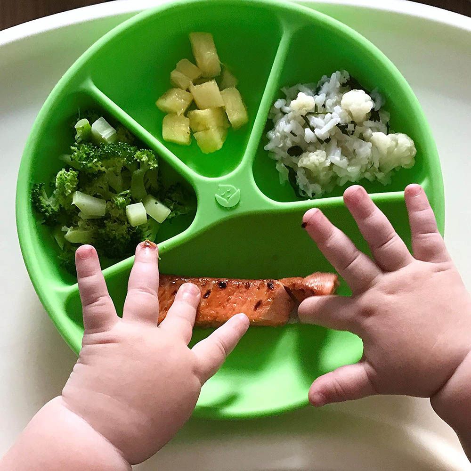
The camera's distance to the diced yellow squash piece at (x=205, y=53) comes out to 15 inches.
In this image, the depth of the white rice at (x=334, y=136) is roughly 14 inches.
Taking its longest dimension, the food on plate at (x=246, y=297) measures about 3 inches.
